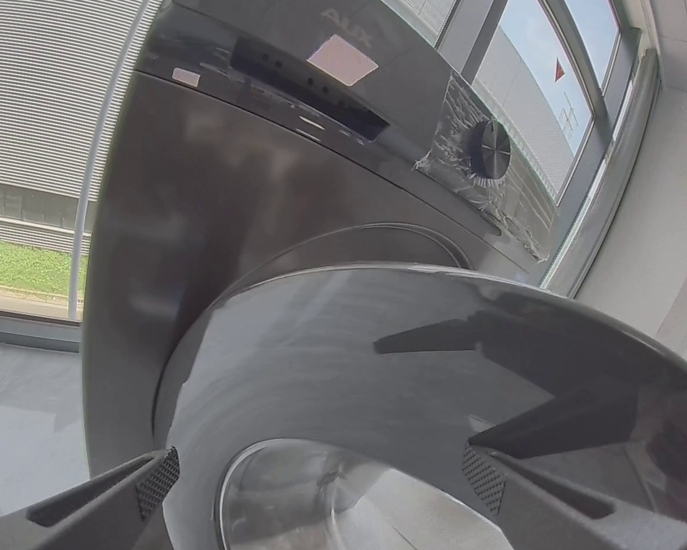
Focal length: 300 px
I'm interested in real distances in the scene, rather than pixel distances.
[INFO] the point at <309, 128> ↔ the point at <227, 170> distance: 6.1 cm
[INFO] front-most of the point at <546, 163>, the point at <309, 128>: The point at <309, 128>
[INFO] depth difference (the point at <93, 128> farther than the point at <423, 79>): 33.7 cm
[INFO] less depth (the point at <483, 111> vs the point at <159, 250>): The point at <159, 250>
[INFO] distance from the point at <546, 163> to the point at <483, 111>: 154.0 cm
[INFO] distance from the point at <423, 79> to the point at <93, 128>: 76.8 cm
